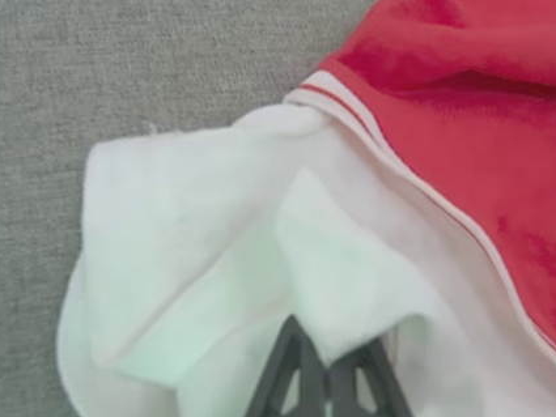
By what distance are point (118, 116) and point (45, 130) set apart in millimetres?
16

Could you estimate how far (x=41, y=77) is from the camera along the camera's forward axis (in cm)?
15.6

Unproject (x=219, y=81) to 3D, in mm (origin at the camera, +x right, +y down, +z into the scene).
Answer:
(-14, -31, 162)

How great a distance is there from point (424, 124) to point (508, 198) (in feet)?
0.091

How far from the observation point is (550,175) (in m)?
0.161

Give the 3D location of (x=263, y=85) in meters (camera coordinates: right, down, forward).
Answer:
(-0.003, -0.031, 0.163)

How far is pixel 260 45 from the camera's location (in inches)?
6.65

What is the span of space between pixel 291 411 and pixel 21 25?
0.127 meters

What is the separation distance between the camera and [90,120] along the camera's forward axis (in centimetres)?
15.2

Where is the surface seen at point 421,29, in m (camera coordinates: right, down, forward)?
(0.036, -0.045, 0.159)

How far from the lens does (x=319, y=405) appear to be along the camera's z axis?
0.078 metres

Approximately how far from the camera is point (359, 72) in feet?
0.525

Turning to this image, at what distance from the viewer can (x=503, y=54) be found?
0.533 feet

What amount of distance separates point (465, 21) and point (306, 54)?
0.044m

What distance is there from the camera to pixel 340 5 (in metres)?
0.179

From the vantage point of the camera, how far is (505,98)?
16.9cm
